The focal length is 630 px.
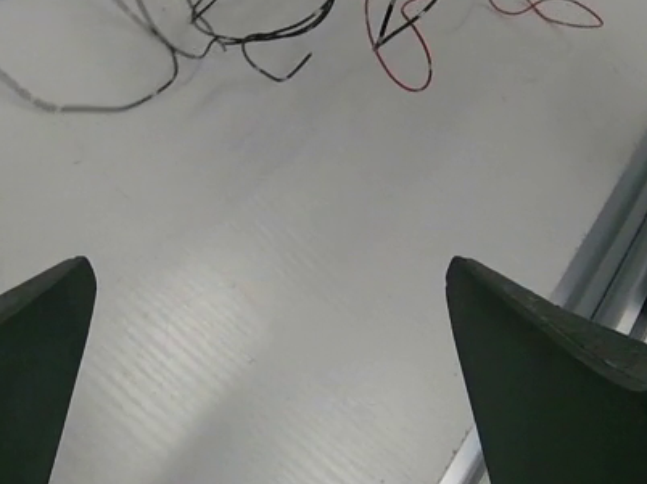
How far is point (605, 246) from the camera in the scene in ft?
1.25

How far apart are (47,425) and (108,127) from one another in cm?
20.0

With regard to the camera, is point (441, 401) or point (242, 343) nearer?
point (242, 343)

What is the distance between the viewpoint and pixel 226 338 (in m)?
0.28

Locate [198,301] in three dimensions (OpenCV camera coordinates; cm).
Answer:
(-5.8, 2.7, 28.1)

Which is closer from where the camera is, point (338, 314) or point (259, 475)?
point (259, 475)

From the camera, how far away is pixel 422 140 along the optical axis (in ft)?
1.16

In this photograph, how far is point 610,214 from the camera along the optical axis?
1.279 feet

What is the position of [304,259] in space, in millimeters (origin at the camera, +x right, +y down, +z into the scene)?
(-11, 9, 306)

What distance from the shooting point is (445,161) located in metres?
0.35

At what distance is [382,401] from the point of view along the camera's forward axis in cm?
30.1

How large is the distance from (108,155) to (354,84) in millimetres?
141

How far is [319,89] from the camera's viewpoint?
1.108 ft

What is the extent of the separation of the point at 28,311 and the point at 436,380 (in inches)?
9.38

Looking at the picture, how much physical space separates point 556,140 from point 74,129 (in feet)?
0.92

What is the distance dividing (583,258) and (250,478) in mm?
225

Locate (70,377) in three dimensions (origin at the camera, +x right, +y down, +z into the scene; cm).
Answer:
(-5.4, 2.9, 13.1)

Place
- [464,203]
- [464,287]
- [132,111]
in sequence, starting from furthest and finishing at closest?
[464,203], [132,111], [464,287]

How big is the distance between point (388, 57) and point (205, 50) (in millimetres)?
108

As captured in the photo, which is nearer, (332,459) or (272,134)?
(332,459)

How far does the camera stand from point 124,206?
0.28 metres

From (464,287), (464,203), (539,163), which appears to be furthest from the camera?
(539,163)

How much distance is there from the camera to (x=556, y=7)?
0.43 m
